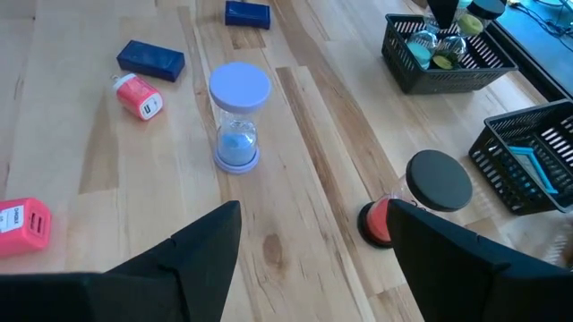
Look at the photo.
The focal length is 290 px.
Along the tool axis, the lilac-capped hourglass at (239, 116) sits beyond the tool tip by 12.0 centimeters.
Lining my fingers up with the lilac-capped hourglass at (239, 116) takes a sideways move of 5.1 centimeters left.
